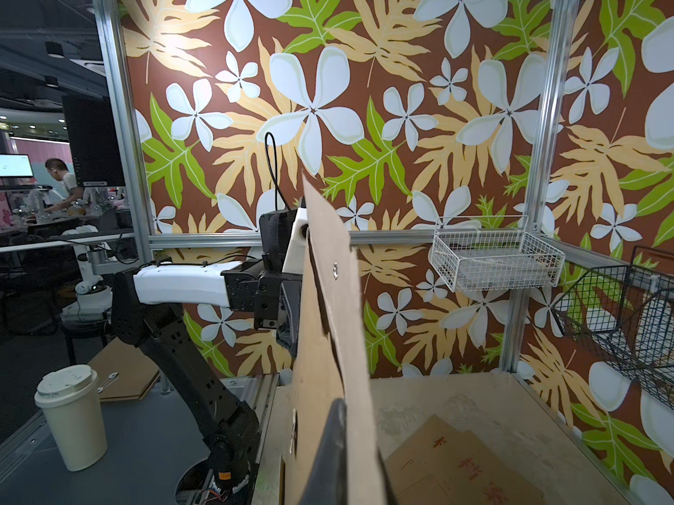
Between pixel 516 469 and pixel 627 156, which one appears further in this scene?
pixel 516 469

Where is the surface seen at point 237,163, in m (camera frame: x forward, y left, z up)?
(0.700, 0.241, 0.203)

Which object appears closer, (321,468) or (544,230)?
(321,468)

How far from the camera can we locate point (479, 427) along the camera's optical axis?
2.217ft

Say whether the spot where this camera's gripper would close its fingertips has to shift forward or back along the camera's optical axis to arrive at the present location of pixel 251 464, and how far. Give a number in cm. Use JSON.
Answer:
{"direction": "forward", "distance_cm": 51.0}

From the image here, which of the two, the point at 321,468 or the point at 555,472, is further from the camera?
the point at 555,472

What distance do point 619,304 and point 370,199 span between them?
0.57 metres

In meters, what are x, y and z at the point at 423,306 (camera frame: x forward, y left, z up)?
(0.845, -0.261, -0.150)

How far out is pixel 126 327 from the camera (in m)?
0.48

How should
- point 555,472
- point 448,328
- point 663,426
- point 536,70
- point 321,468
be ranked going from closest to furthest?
point 321,468
point 663,426
point 555,472
point 536,70
point 448,328

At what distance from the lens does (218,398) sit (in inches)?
20.54

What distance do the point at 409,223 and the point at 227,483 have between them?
67.0 centimetres

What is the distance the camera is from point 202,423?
1.688ft

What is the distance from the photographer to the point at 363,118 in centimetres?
69.3

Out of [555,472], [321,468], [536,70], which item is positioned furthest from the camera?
[536,70]

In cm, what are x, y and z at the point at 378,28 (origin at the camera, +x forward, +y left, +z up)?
(64.5, -9.6, 47.9)

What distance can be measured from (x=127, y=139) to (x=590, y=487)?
3.852 ft

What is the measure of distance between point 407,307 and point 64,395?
789 mm

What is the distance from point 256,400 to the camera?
0.78m

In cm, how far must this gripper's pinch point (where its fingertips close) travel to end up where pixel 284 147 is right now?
68.1

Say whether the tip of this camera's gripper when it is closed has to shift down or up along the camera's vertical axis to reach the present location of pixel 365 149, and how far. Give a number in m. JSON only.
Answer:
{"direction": "up", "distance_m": 0.293}

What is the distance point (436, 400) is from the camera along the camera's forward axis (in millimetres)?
755

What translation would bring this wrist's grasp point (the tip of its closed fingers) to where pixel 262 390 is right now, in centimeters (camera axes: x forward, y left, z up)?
(71.5, 21.2, -31.4)

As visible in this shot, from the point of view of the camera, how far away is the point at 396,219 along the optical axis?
0.77 meters

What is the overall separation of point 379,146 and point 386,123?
52mm

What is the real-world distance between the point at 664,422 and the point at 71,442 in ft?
3.69

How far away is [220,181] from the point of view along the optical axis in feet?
2.32
